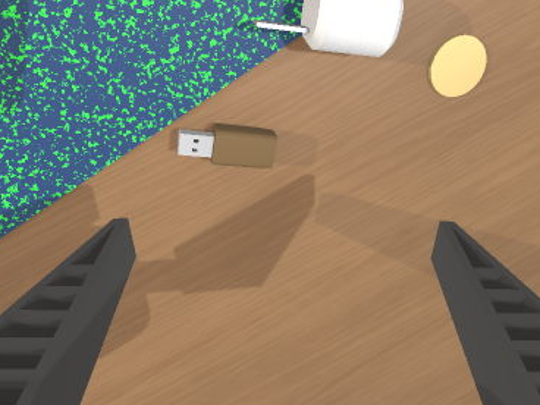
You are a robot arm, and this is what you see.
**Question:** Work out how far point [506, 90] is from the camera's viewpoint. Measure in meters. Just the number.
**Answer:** 0.190

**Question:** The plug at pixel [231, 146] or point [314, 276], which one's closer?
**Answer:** plug at pixel [231, 146]

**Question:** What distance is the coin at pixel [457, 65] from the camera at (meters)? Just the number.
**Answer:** 0.177

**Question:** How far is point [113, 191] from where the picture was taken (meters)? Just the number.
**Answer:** 0.174

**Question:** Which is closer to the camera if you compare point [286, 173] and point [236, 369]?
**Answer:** point [286, 173]

